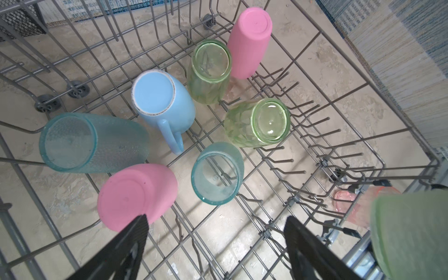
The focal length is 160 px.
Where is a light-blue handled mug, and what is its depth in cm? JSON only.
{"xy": [162, 99], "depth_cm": 20.0}
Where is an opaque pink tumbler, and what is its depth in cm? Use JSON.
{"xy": [135, 196], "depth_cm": 16.5}
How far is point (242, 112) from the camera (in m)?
0.24
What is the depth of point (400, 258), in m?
0.10
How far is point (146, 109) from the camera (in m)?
0.20
